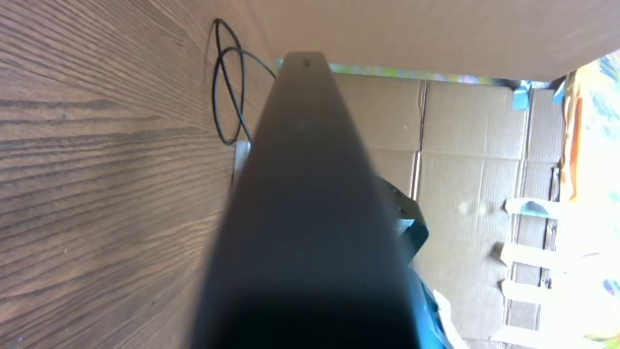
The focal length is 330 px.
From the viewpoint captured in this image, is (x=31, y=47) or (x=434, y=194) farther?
(x=434, y=194)

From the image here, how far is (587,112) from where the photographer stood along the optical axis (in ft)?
3.174

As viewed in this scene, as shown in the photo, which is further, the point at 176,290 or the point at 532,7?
the point at 532,7

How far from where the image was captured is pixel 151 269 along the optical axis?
0.328 meters

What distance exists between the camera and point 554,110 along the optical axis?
0.973m

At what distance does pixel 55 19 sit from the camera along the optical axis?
192 mm

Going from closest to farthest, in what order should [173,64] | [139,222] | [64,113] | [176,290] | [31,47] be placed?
[31,47] < [64,113] < [139,222] < [173,64] < [176,290]

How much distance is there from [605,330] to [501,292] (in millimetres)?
317

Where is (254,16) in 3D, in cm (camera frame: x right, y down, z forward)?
(-10.9, -30.7, 63.8)

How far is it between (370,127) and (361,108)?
6.6cm

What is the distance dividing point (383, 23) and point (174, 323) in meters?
0.638

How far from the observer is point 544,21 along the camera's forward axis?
60.9cm

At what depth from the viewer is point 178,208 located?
1.241ft

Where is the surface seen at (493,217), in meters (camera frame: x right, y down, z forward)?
(0.557, 0.131, 1.003)

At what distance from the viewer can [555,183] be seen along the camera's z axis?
980mm

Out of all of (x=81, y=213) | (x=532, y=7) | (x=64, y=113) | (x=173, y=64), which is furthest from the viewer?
(x=532, y=7)

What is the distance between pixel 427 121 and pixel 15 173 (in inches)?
39.21

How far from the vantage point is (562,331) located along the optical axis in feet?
3.285

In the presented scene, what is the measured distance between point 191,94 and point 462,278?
975 millimetres

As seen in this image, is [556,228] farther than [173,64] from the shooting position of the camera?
Yes

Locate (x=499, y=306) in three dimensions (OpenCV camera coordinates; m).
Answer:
(0.584, 0.408, 1.014)

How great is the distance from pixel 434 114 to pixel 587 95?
0.436 m

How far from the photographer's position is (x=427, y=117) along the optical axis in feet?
3.311
